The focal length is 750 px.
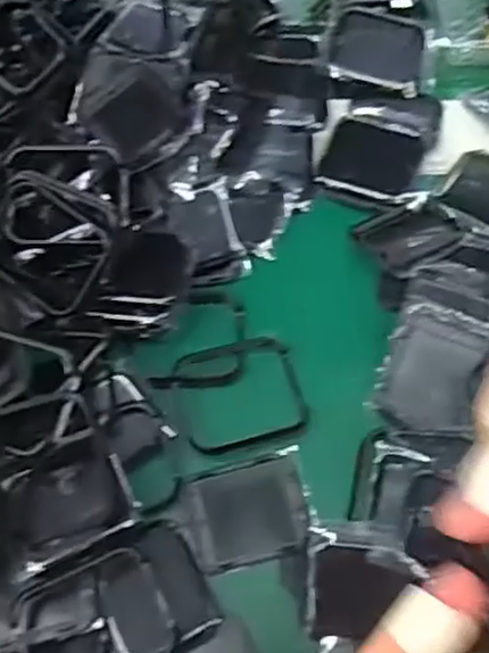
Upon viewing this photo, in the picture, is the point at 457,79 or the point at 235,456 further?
the point at 457,79

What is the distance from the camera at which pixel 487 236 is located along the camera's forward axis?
0.281 metres

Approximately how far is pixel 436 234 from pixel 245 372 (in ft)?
0.302

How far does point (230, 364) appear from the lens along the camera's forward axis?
0.890ft

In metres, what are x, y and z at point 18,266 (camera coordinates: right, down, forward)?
(-0.081, -0.022, 0.267)

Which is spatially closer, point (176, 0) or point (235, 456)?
point (235, 456)

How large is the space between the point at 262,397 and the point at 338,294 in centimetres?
5.2

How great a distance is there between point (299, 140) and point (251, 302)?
74 mm

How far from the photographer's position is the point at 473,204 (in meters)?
0.292

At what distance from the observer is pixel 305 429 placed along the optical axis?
10.37 inches

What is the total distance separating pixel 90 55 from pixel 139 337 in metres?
0.115

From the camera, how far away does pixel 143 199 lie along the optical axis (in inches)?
10.66

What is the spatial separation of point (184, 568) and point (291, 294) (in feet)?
0.354

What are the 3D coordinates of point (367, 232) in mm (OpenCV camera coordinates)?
(48, -37, 292)

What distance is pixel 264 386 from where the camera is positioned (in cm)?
27.0

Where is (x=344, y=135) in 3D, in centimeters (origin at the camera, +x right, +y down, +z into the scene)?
(4.1, -7.8, 30.3)

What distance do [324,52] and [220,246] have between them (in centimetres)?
10.8

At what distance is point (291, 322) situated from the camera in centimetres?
28.2

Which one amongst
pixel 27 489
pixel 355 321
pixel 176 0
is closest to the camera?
pixel 27 489

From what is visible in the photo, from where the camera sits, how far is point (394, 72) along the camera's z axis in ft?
1.060

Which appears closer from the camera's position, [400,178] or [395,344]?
[395,344]

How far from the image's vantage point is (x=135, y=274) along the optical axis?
0.268 meters

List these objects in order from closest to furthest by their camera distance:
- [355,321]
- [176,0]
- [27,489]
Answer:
[27,489] < [355,321] < [176,0]
